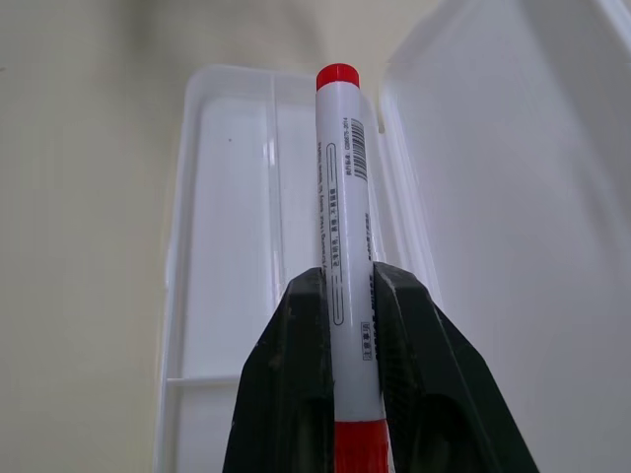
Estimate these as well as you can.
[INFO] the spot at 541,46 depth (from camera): 12.9 cm
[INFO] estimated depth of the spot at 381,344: 8.4 cm
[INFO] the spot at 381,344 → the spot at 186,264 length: 8.8 cm
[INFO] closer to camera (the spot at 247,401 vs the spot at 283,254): the spot at 247,401
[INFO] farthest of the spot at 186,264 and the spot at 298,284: the spot at 186,264
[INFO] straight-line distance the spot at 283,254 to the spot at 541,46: 11.6 cm
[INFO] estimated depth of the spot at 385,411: 7.8 cm
